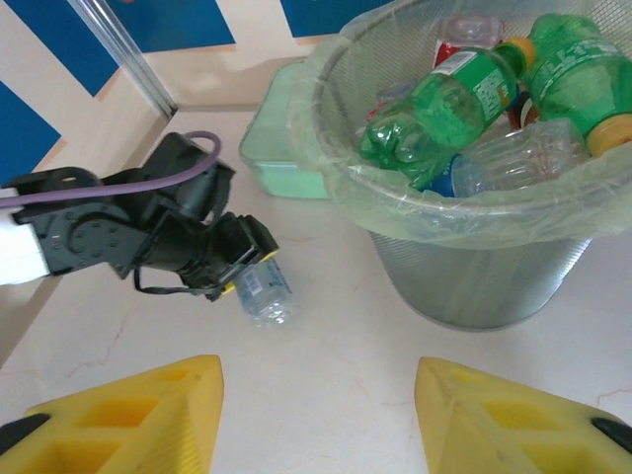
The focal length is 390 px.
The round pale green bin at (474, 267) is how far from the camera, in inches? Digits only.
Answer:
12.3
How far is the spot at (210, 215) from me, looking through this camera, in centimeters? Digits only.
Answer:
42.8
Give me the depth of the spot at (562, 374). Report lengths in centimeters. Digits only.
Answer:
40.6
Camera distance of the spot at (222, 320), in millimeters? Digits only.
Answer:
565
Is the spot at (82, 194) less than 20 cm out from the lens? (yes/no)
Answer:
No
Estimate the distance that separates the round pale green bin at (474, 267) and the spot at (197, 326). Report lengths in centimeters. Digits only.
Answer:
41.3
